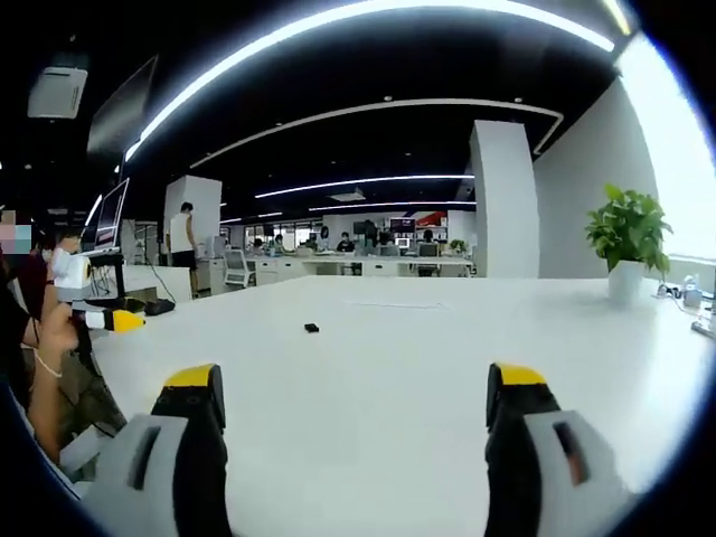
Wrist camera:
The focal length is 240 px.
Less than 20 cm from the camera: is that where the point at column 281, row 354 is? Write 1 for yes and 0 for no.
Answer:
0
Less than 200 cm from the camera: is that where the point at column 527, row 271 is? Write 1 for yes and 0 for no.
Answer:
0
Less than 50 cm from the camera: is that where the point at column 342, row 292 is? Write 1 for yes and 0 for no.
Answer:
0
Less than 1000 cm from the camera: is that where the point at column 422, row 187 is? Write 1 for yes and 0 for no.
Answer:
1
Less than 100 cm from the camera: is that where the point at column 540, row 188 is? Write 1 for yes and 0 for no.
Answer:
0
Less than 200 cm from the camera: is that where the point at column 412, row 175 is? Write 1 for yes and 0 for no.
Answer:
0
